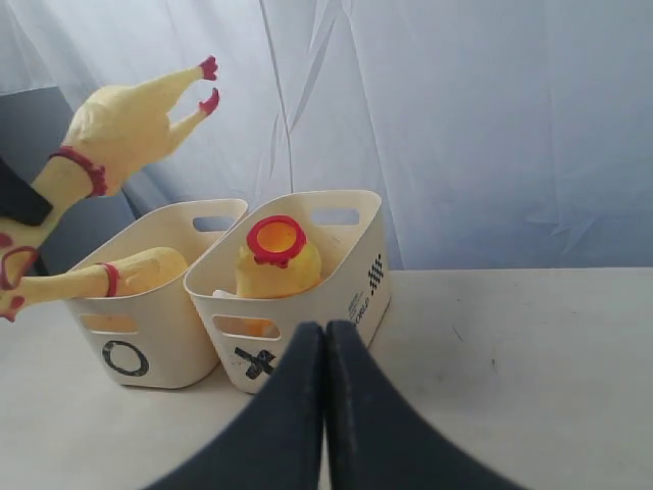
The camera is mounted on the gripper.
Question: Which is nearer to the camera, would you say: the point at [403, 88] or the point at [648, 104]?
Answer: The point at [648, 104]

Question: The point at [428, 178] or the point at [615, 58], which one's closer?
Answer: The point at [615, 58]

Question: how far away is the point at [205, 94] from the camera in this shot
No need to be exact.
Answer: About 86 cm

Question: Could you tell me how far apart the point at [613, 365] and the point at [648, 104] really are? No need to be exact.
Answer: About 33 cm

Question: Is the distance from the camera to the point at [427, 27] greater than the distance to the point at [613, 365]?
Answer: Yes

